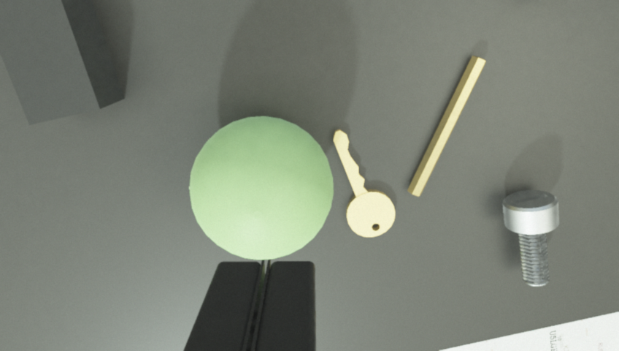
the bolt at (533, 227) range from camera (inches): 8.0
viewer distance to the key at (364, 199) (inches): 8.5
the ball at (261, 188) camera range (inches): 6.2
